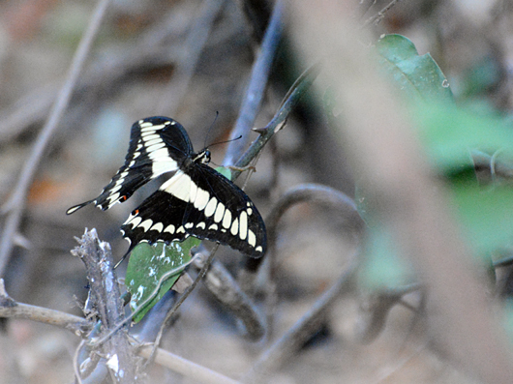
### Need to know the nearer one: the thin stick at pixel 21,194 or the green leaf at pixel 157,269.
green leaf

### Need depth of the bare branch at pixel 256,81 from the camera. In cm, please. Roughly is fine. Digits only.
42

